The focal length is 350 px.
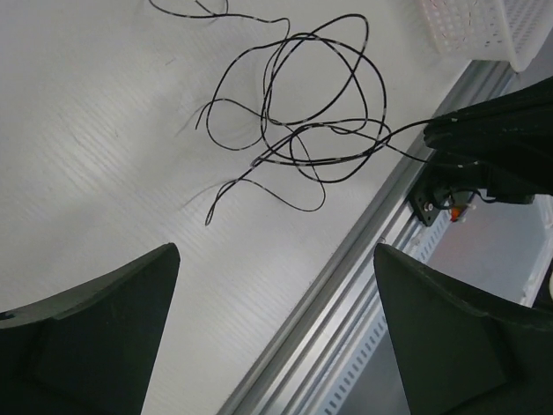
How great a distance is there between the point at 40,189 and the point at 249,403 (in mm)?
290

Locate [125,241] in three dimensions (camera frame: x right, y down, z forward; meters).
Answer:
(-0.124, 0.028, 0.280)

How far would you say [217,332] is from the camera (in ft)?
1.105

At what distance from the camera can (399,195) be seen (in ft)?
1.582

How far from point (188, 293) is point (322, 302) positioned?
0.173 meters

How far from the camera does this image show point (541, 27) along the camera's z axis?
48.7 centimetres

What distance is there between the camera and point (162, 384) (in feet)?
1.014

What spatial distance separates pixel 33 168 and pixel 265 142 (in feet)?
0.638

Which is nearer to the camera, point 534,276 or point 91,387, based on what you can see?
point 91,387

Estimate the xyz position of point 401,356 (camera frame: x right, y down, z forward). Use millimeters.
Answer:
(42, 51, 118)

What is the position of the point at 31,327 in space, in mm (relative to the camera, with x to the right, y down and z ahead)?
(-47, 23, 66)

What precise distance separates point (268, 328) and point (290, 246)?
0.298 ft

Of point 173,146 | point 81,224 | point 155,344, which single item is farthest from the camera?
point 173,146

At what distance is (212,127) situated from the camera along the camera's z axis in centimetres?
31.5

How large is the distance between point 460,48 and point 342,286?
0.359 meters

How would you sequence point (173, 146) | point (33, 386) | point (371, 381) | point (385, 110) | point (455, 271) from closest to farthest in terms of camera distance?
point (33, 386), point (173, 146), point (385, 110), point (371, 381), point (455, 271)

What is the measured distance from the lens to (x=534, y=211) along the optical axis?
772mm

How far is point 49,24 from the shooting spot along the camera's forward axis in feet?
0.788

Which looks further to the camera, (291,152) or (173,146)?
(291,152)

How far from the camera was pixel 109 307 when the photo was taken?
91 millimetres

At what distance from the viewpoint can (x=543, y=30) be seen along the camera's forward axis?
484 mm

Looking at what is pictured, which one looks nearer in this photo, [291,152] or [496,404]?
[496,404]

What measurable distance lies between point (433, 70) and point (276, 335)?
425 millimetres
